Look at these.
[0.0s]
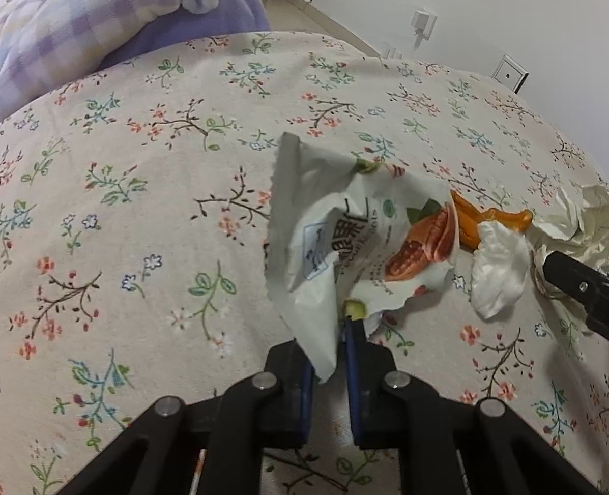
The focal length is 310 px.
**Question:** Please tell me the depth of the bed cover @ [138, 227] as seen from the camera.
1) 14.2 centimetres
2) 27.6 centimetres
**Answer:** 1)

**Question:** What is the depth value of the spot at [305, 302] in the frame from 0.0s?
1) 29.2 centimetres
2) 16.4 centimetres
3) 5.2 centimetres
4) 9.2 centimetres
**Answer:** 4)

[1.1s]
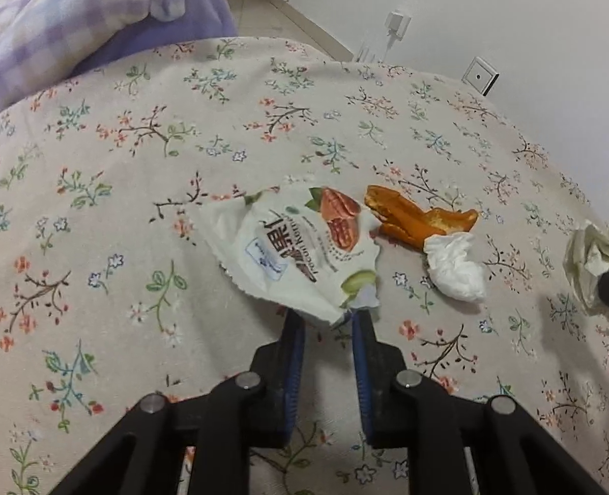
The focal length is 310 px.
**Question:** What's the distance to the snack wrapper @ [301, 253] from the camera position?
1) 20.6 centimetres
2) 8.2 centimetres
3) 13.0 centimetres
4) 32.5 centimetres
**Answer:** 3)

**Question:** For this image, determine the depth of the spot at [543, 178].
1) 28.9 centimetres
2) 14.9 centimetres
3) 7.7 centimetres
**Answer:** 1)

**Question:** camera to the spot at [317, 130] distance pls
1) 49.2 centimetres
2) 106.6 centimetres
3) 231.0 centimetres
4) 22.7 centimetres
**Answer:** 4)

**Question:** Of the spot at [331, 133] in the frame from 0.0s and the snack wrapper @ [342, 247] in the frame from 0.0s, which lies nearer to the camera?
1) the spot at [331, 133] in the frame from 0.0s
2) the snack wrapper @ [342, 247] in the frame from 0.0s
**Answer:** 2)

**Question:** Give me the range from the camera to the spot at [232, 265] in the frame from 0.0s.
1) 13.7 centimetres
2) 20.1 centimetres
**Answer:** 1)

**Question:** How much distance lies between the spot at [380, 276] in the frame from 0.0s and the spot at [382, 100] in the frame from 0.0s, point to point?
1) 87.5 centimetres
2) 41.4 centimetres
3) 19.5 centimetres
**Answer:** 3)

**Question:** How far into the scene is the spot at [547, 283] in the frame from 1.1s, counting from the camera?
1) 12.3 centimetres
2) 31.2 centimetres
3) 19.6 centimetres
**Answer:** 3)

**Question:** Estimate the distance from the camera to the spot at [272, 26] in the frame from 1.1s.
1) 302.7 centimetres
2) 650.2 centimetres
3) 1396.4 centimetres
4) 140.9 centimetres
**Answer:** 4)

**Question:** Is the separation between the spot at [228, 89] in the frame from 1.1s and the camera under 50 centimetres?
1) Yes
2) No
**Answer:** 1)

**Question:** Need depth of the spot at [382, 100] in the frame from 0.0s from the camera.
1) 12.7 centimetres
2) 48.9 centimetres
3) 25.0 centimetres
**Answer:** 3)

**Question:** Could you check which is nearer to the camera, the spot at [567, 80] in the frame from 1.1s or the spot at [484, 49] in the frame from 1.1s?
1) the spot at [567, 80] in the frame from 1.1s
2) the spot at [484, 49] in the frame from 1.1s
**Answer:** 1)

